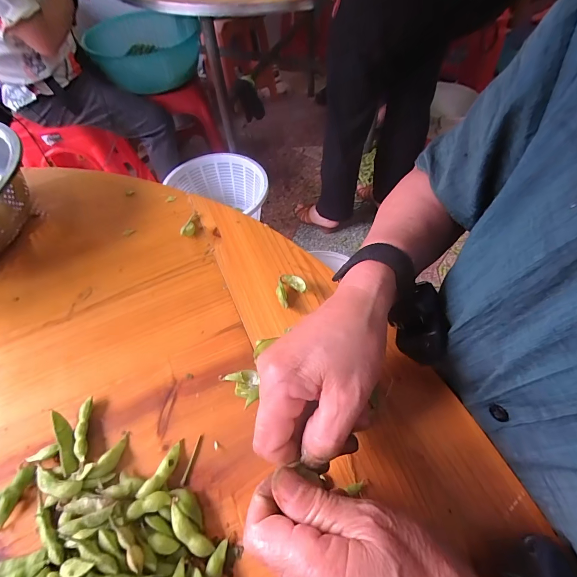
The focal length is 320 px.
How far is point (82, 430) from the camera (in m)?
0.256
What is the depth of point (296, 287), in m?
0.315
